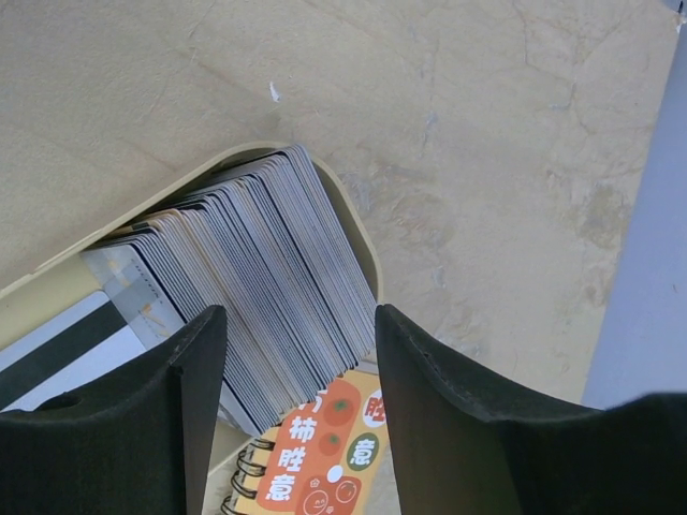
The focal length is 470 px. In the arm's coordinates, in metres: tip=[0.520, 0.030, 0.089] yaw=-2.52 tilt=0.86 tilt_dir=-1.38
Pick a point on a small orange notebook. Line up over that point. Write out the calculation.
Small orange notebook: pixel (307, 467)
Spot straight below the gripper: (283, 304)
Error right in the picture: about 0.033 m
Error up in the picture: about -0.098 m
Picture right, in the arm's axes = (cos(yaw), sin(yaw)) = (cos(-2.52), sin(-2.52)) = (-0.813, -0.582)
Picture up, in the arm's axes = (-sin(yaw), cos(yaw)) = (0.582, -0.813)
Move = error right * picture right + error up * picture up = 0.033 * (-0.813, -0.582) + (-0.098) * (0.582, -0.813) = (-0.084, 0.060) m
Target = tip + move = (0.520, 0.030) + (-0.084, 0.060) = (0.436, 0.090) m
Length of the move = sqrt((-0.084)^2 + 0.060^2) = 0.103 m
Lined up before moving (within 0.02 m)? 0.103 >= 0.02, so no
